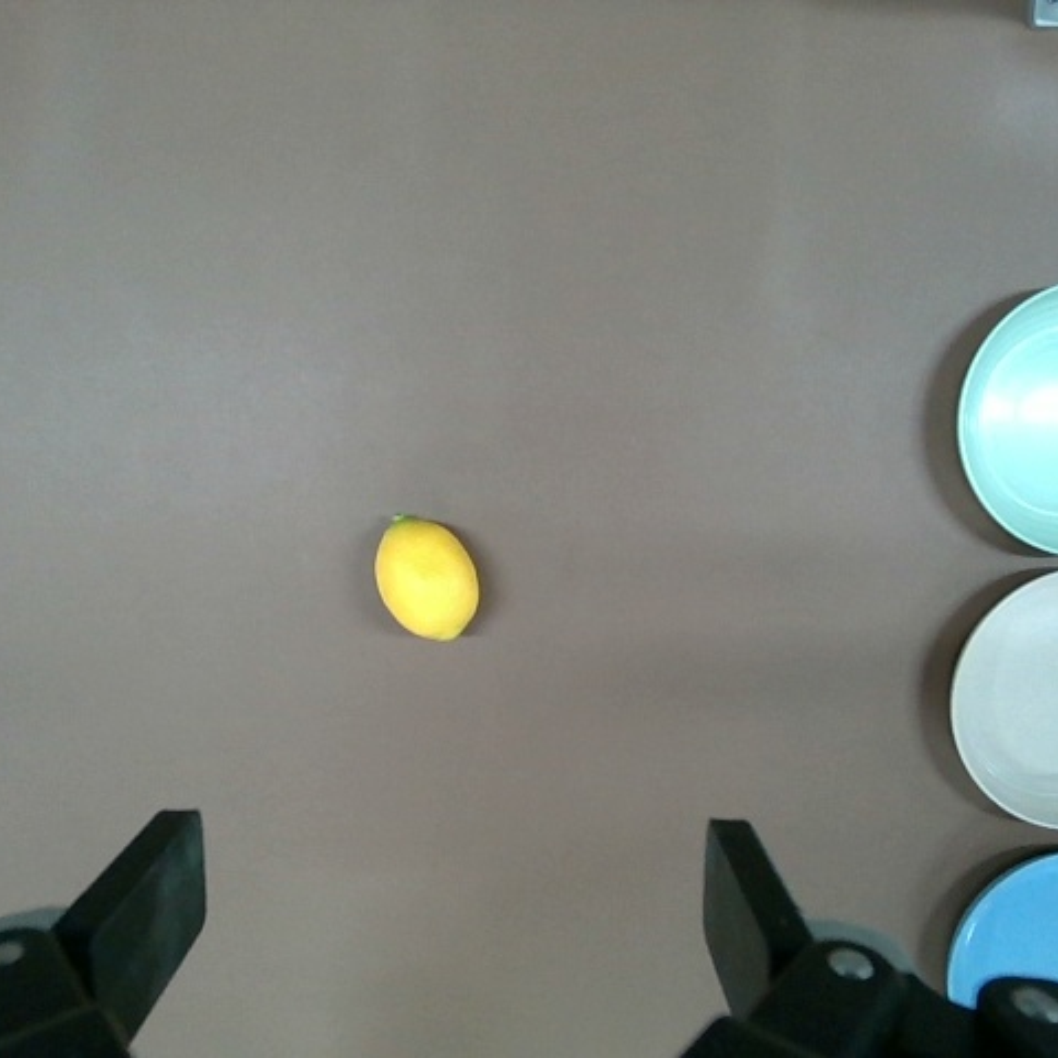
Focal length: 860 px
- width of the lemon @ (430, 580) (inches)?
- 3.0 in
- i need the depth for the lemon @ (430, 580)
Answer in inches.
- 22.8 in
